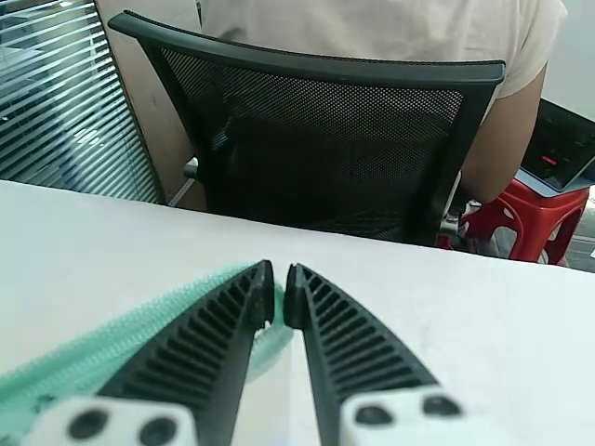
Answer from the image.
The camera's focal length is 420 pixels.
depth reading for the surface at (363, 282): 36.7 cm
farther target (the surface at (46, 242), the surface at (37, 314)): the surface at (46, 242)
the surface at (518, 305) distance from viewpoint: 35.2 cm
